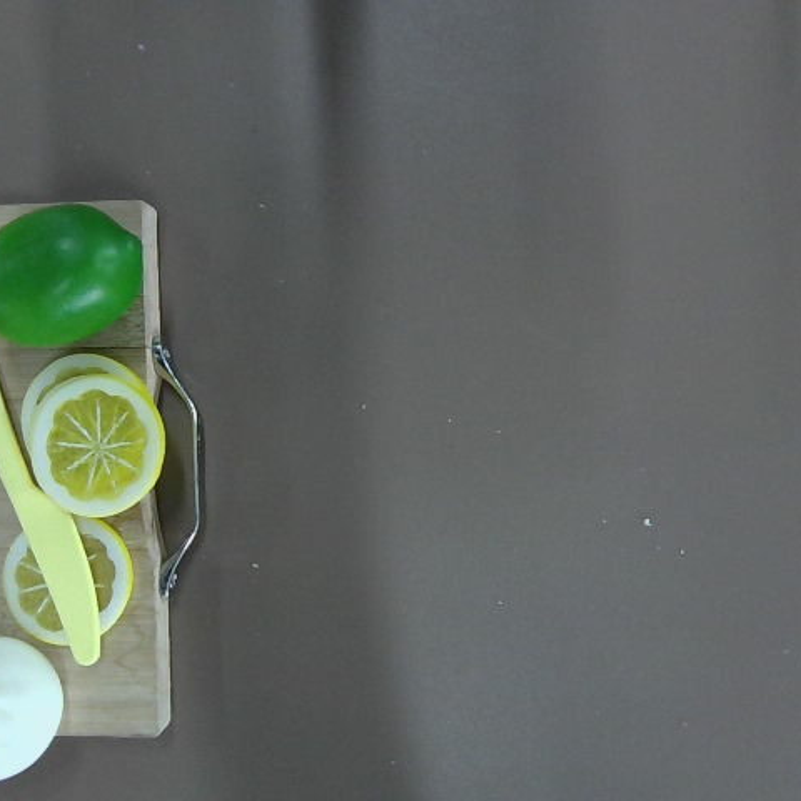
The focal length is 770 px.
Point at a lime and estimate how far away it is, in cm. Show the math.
Position in the image: (59, 272)
Opposite edges: (58, 206), (58, 347)
Size in pixels = 347 − 206 = 141 px
Physical size ≈ 5.6 cm
Distance = focal length × physical size ÷ size in pixels = 770 × 5.6 ÷ 141 = 30.6 cm
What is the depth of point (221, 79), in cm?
35.0
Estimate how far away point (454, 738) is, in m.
0.350
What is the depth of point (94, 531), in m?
0.336
